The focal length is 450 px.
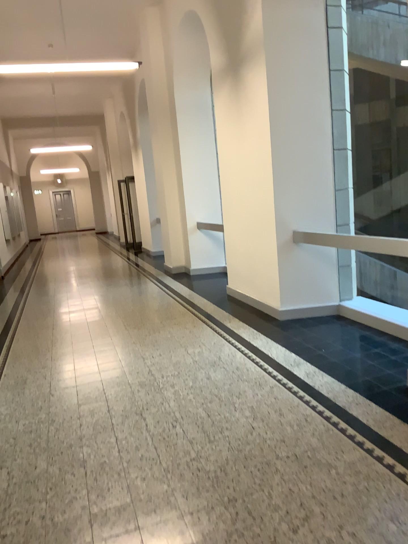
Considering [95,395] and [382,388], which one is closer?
[382,388]

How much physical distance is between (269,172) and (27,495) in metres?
3.57

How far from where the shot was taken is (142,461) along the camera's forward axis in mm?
2514

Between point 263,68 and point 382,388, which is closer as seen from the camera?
point 382,388

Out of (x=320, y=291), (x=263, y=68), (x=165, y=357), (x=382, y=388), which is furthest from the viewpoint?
(x=320, y=291)

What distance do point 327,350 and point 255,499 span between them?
2.00 metres

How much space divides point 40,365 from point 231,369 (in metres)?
1.84

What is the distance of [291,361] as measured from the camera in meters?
3.75

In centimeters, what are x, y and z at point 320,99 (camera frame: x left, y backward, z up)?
(-117, -455, 171)

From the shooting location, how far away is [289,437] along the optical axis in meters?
2.62

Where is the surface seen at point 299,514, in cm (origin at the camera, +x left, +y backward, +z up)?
(-42, -200, -107)

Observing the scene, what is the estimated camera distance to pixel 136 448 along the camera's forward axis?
2648 millimetres

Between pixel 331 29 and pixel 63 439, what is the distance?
4321 mm

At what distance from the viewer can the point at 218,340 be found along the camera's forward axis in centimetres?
447

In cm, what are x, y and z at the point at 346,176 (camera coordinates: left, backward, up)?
(-148, -474, 98)

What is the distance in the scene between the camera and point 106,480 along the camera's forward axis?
2.38 meters

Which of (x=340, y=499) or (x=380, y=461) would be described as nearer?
(x=340, y=499)

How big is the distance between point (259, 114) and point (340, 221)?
1415 mm

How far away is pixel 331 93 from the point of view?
4523 mm

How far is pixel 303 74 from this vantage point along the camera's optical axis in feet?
14.8

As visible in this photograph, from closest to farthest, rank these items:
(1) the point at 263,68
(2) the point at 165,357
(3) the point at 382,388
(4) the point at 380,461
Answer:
(4) the point at 380,461 → (3) the point at 382,388 → (2) the point at 165,357 → (1) the point at 263,68

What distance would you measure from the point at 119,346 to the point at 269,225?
199 centimetres

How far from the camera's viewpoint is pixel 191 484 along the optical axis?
2.27 m
